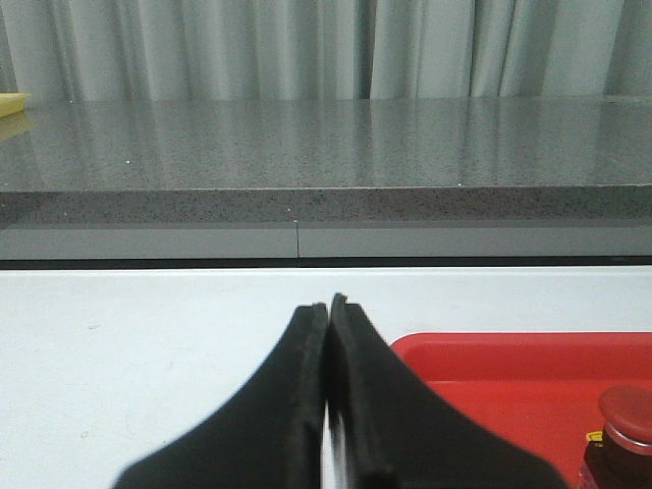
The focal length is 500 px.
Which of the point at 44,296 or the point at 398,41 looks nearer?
the point at 44,296

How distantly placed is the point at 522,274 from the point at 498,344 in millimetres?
191

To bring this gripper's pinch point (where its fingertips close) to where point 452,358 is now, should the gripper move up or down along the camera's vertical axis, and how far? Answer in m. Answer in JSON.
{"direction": "down", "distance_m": 0.067}

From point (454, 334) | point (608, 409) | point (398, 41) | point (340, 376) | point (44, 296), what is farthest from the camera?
point (398, 41)

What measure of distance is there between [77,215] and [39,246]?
6.1 cm

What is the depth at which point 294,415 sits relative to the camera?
68mm

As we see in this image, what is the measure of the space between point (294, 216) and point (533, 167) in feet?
0.91

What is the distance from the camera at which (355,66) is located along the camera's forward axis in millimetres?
971

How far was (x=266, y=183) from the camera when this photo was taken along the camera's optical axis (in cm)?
53.1

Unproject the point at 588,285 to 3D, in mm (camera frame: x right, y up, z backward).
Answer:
(273, -64, -529)

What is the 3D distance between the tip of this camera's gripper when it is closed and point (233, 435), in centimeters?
5.5

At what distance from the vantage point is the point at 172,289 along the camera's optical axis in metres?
0.51

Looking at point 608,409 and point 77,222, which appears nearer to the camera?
point 608,409

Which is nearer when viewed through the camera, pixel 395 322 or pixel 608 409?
pixel 608 409

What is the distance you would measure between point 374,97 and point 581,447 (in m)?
0.77

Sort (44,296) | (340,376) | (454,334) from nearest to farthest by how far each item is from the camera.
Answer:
(340,376), (454,334), (44,296)

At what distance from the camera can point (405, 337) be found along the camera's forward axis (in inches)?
15.15

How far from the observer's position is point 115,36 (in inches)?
38.34

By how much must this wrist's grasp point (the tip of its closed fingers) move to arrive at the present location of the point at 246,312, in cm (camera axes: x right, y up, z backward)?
(-7.5, -5.0, -35.6)

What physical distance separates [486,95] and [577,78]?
0.559ft

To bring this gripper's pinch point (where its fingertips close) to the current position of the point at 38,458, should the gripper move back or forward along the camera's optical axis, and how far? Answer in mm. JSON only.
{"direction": "forward", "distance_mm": 199}

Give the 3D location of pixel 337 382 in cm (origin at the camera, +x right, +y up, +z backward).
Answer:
(0.2, -3.1, -10.0)

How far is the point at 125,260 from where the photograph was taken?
1.817ft

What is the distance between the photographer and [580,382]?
375mm

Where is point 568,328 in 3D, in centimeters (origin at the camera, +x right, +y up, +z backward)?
(21.5, -9.3, -44.9)

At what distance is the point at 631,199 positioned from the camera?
51.7cm

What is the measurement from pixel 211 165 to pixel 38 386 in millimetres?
299
